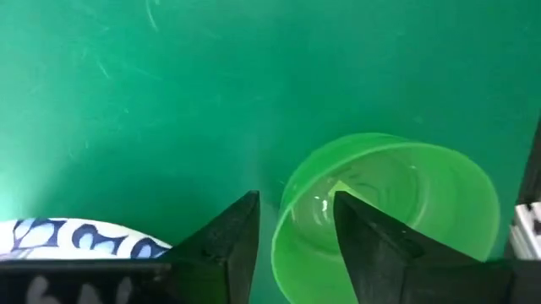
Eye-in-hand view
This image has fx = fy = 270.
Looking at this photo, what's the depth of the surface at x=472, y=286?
approximately 4.2 cm

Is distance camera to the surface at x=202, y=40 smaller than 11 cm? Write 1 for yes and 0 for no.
0

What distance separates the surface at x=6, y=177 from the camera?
approximately 15.4 cm

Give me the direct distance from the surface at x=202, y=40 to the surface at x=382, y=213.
approximately 11.3 cm

